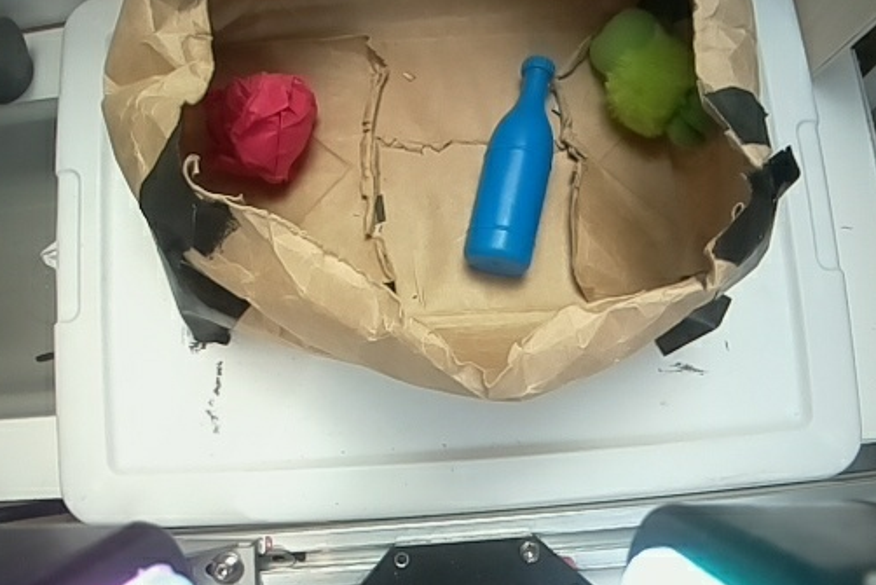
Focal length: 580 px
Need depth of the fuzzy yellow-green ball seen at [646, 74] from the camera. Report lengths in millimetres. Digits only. 262
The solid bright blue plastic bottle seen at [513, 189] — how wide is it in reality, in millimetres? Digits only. 32
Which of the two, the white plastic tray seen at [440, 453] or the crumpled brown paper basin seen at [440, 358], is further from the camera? white plastic tray
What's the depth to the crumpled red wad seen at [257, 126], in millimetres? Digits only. 258
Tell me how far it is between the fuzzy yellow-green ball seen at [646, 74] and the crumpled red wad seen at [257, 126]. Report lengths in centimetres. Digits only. 18.2
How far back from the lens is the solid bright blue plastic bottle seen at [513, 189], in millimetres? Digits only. 271
